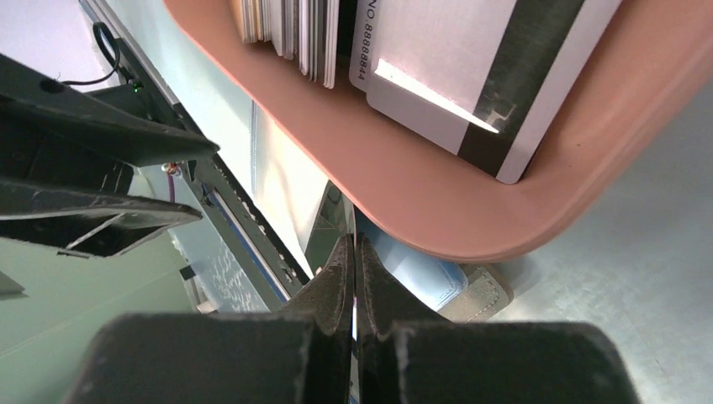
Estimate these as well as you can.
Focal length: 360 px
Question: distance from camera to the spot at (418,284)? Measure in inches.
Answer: Around 6.0 in.

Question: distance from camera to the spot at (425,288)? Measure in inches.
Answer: Around 5.9 in.

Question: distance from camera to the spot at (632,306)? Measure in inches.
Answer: Around 3.8 in.

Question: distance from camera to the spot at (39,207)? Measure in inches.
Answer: Around 6.4 in.

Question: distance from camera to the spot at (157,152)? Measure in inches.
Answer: Around 8.1 in.

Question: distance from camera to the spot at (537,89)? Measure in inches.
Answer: Around 3.3 in.

